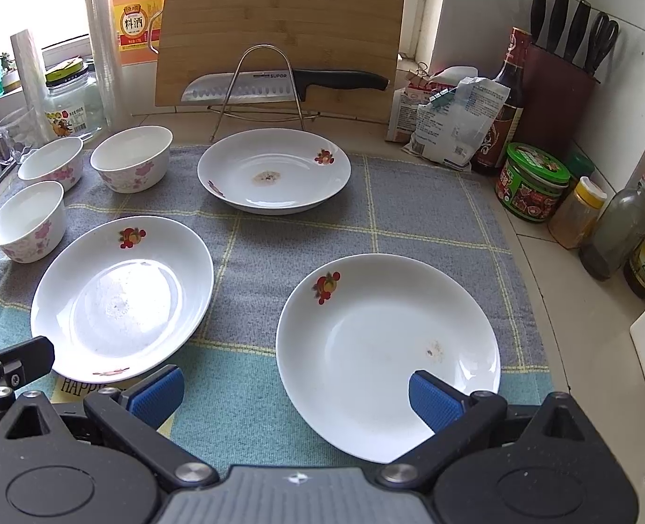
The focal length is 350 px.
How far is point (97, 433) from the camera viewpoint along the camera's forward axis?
0.069 meters

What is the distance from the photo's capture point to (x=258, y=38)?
0.424 meters

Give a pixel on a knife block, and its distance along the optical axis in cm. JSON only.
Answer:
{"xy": [554, 76], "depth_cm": 37.7}

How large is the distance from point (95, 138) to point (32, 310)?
0.410 m

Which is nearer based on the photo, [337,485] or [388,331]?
[337,485]

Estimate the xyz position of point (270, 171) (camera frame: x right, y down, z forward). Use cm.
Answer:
(-6.5, -11.7, 43.6)

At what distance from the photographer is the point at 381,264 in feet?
1.033

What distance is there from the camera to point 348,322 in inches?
11.77

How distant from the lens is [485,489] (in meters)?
0.045

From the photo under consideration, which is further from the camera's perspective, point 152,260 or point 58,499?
point 152,260

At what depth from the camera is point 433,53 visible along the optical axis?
484 millimetres

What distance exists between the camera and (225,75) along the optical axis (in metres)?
0.440

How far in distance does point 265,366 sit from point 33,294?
268 millimetres

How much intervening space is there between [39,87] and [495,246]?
79.1 cm

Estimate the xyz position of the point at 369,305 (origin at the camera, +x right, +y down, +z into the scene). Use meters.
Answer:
(0.042, 0.039, 0.310)

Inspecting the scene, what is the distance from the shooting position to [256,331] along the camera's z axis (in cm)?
28.8

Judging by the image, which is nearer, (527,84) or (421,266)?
(421,266)

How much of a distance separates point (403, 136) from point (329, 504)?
1.815 ft
